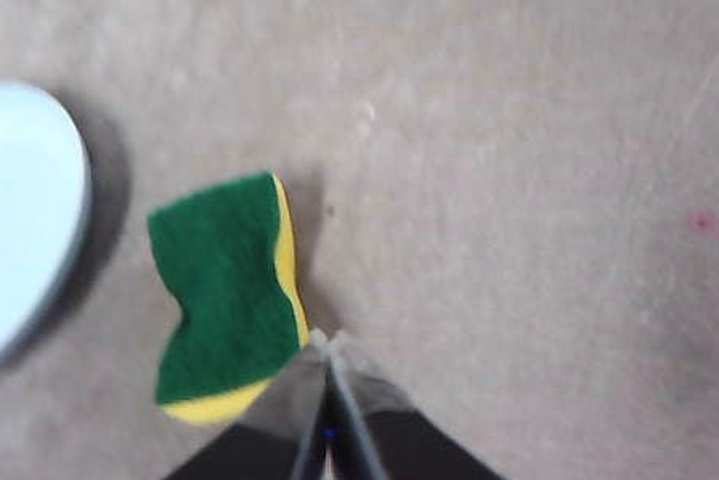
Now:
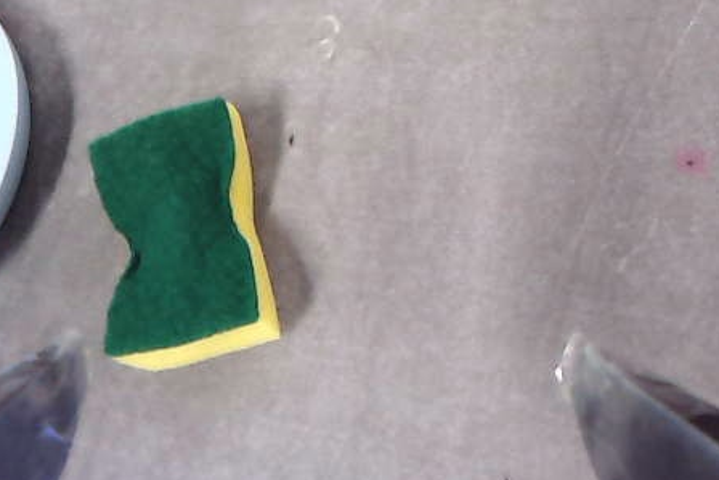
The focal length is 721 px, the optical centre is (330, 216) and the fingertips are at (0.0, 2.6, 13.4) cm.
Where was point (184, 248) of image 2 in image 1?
[232, 305]
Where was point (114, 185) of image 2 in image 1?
[168, 251]
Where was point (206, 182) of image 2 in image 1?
[253, 246]
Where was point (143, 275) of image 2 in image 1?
[193, 331]
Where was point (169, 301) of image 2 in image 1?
[217, 353]
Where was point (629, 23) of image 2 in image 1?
[639, 103]
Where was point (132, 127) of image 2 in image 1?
[187, 198]
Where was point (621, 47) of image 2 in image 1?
[632, 124]
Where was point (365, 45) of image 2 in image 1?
[398, 128]
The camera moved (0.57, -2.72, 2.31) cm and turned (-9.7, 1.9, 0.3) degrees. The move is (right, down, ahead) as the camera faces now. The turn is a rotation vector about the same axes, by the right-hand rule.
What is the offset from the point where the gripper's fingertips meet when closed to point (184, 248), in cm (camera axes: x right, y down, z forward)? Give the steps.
Match in image 1: (232, 305)
Lens distortion: small
With the camera's turn undone = (232, 305) rotated by (9.7, -1.9, -0.3) degrees = (208, 183)
Shift in y = 183 - 248 = -65 px
Pixels from centre = 183 - 216 = -33 px
Depth = (focal length * move down - pixels from centre * move ahead) / shift = (721 * (-2.72) - (-33) * 2.31) / (-65) = (-1961.12 - (-76.23)) / (-65) = -1884.89 / (-65) = 29.0 cm
Right of the camera = (x - centre x) * depth / focal length = (184 - 330) * 29.0 / 721 = -5.9 cm
Down from the camera = (y - centre y) * depth / focal length = (248 - 216) * 29.0 / 721 = 1.3 cm
Offset = (right, down, depth) - fingertips = (-5.9, 1.3, 29.0) - (0.0, 2.6, 13.4) = (-5.9, -1.3, 15.6) cm
Is that point where the fingertips would close? no
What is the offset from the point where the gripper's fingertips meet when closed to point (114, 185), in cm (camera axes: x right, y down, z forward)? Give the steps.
Match in image 1: (168, 251)
Lens distortion: small
With the camera's turn undone = (168, 251) rotated by (9.7, -1.9, -0.3) degrees = (141, 129)
Shift in y = 129 - 185 = -56 px
Pixels from centre = 129 - 216 = -87 px
Depth = (focal length * move down - pixels from centre * move ahead) / shift = (721 * (-2.72) - (-87) * 2.31) / (-56) = (-1961.12 - (-200.97)) / (-56) = -1760.15 / (-56) = 31.4 cm
Right of the camera = (x - centre x) * depth / focal length = (114 - 330) * 31.4 / 721 = -9.4 cm
Down from the camera = (y - centre y) * depth / focal length = (185 - 216) * 31.4 / 721 = -1.4 cm
Offset = (right, down, depth) - fingertips = (-9.4, -1.4, 31.4) - (0.0, 2.6, 13.4) = (-9.4, -4.0, 18.0) cm
Is that point where the fingertips would close? no
